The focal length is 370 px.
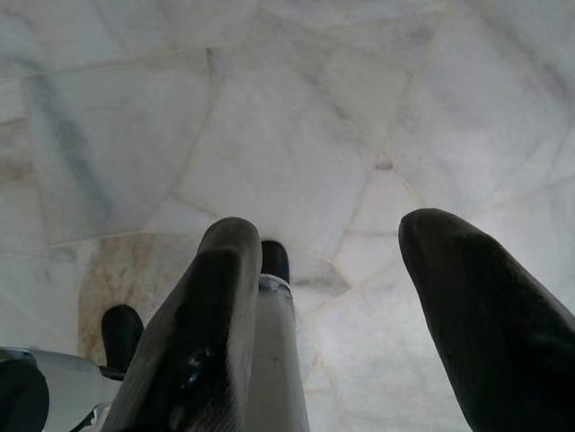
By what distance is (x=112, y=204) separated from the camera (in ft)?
2.138

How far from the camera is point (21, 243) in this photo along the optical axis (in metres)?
0.648

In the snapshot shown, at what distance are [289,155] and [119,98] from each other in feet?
1.076

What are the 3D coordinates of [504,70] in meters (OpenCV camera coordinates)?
(0.401, -0.268, 0.666)

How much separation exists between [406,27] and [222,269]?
0.728 metres

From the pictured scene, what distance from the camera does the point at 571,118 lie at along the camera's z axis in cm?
67.1

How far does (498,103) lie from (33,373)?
2.568 feet

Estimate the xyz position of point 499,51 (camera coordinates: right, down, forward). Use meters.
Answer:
(0.391, -0.303, 0.666)

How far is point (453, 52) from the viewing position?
2.178 ft

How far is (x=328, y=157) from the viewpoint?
0.656 meters

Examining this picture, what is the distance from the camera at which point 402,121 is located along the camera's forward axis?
0.659 metres

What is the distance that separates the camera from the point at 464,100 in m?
0.663

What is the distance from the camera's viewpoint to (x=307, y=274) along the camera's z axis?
0.654 m

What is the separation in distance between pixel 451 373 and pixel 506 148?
715 mm

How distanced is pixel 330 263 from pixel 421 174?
23.3cm

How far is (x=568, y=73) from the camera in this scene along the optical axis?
67.1 cm

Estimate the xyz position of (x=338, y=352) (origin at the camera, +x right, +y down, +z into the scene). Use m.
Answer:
(0.091, 0.248, 0.656)

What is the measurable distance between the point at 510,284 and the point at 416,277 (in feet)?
0.095
